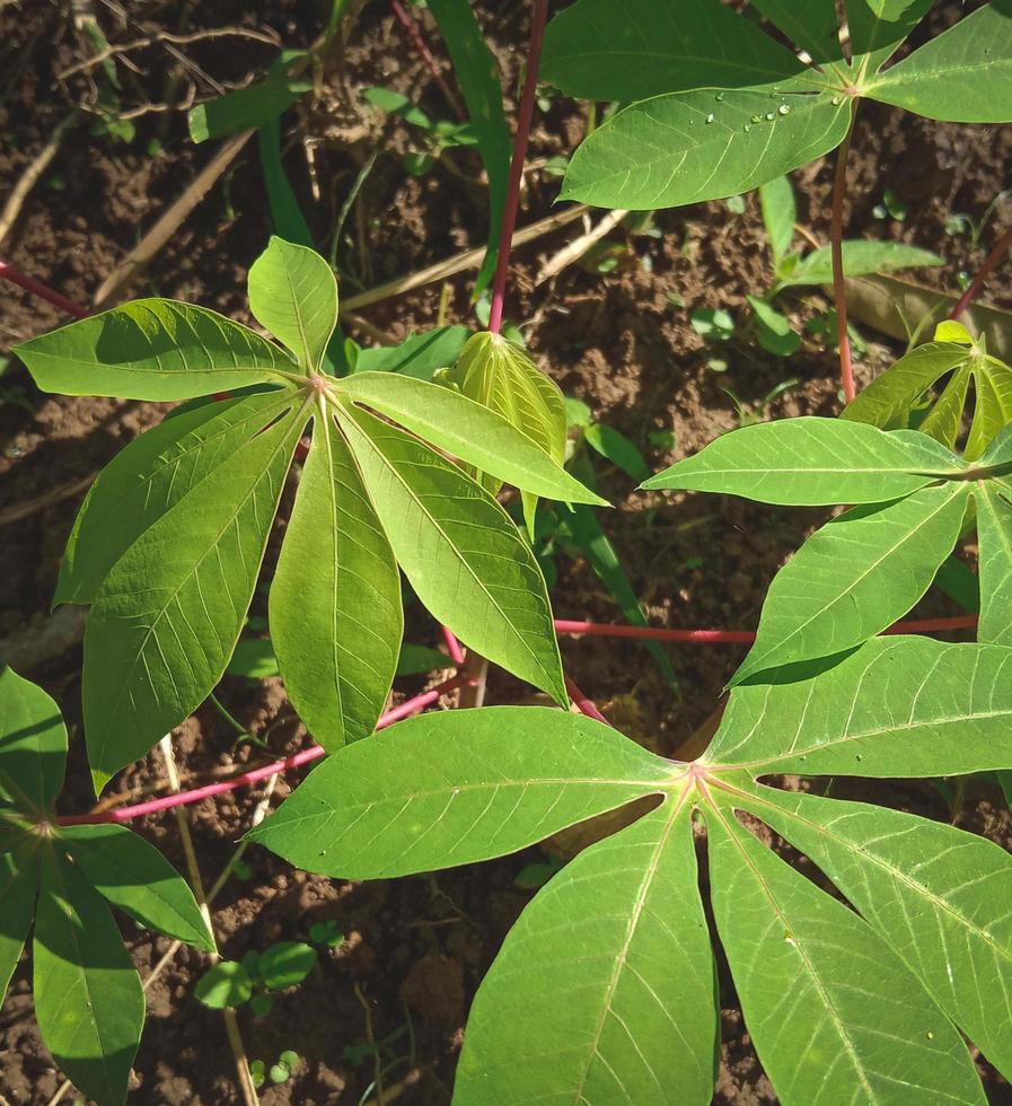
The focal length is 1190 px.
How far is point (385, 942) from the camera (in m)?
0.494
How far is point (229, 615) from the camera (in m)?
0.345
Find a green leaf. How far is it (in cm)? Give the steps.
Position in the image: (454, 801)
Edges: (247, 835), (663, 761)
Size in the image = √((663 - 247)² + (835 - 761)²) = 423 px
Real size ≈ 12.0 cm
Distance from the camera = focal length × real size / size in the image = 1190 × 12.0 / 423 = 33.8 cm
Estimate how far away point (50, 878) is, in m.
0.397
